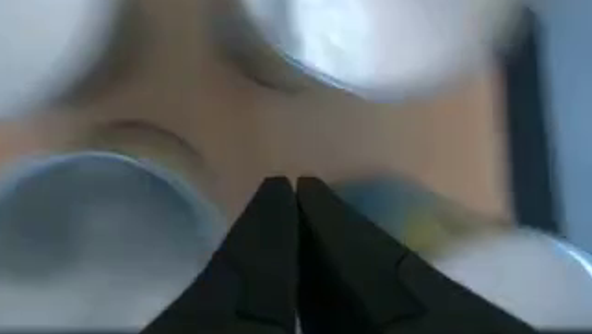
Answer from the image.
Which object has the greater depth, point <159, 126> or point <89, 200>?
Point <159, 126>
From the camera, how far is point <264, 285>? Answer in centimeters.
Roughly 7 cm
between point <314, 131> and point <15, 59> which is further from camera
Point <314, 131>
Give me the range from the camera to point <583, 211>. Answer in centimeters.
Roughly 130 cm
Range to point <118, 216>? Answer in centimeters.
Roughly 13 cm
